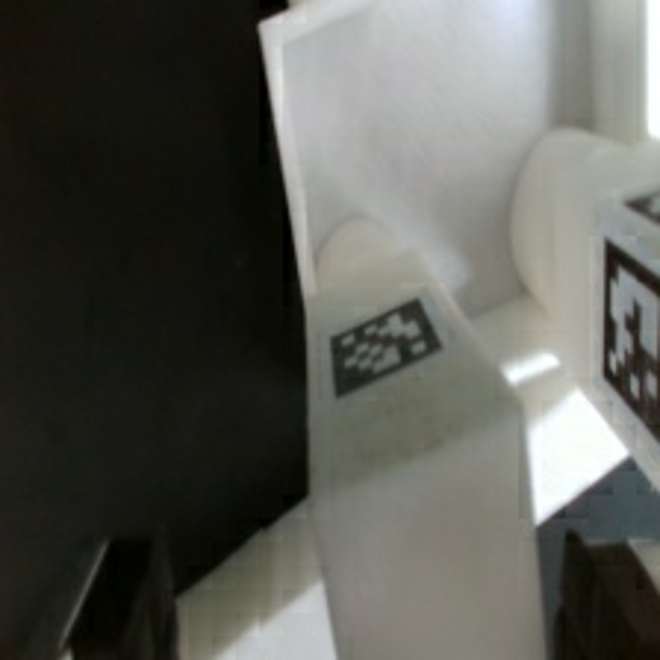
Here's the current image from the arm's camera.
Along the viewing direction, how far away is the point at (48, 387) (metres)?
0.154 metres
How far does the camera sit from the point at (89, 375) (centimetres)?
15.4 centimetres
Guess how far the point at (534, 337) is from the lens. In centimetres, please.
14.7 centimetres
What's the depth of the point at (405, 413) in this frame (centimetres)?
7.4 centimetres
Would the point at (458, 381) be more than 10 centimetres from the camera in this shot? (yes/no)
no
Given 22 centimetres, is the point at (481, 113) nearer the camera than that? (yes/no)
yes
